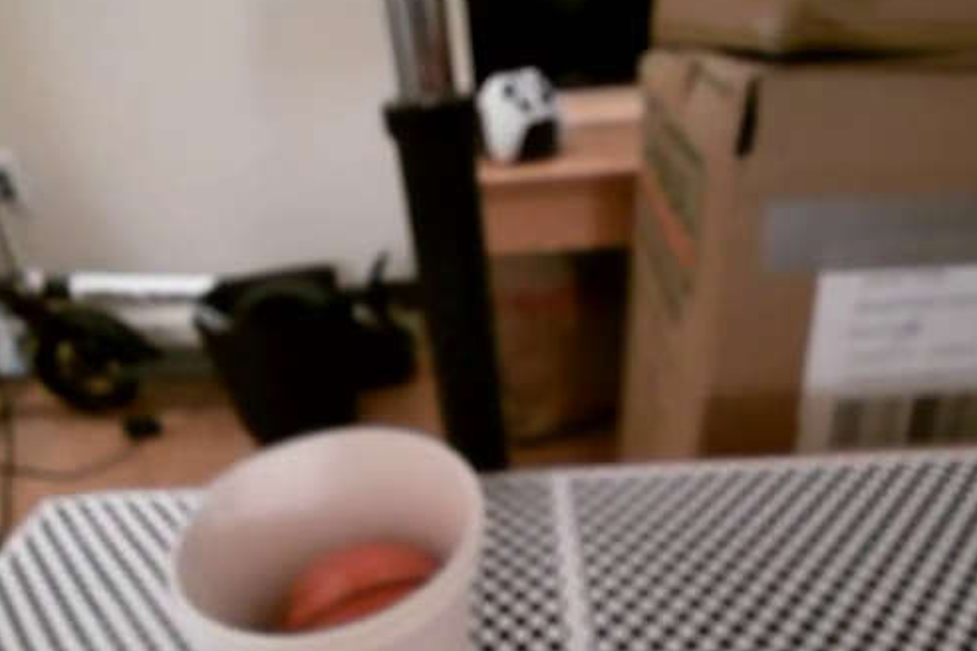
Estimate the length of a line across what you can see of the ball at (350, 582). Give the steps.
Actual span ≈ 5.4 cm
Opposite edges: (278, 619), (422, 547)
Span in pixels = sqrt((422 - 278)^2 + (619 - 547)^2) = 161 px
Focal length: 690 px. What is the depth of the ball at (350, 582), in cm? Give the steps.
Depth = focal length * actual span / span in pixels = 690 * 5.4 / 161 = 23.1 cm
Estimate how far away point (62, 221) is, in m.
1.251
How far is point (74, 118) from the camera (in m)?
1.149
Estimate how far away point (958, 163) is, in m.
0.369
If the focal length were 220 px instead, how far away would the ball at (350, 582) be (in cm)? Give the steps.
Depth = focal length * actual span / span in pixels = 220 * 5.4 / 161 = 7.4 cm
